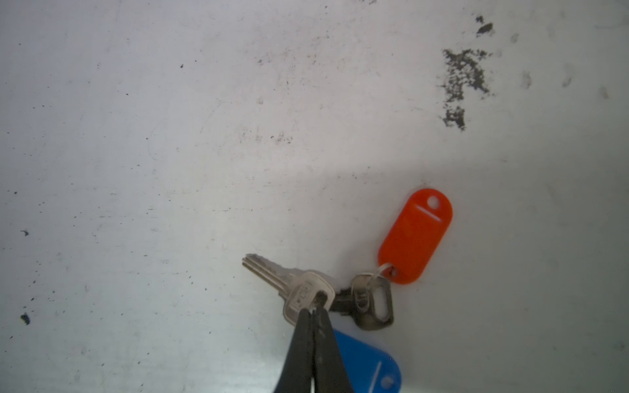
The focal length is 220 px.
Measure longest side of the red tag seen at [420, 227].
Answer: 0.049 m
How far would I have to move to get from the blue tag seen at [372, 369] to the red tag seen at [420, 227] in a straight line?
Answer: 0.065 m
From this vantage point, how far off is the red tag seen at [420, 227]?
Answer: 0.111 m
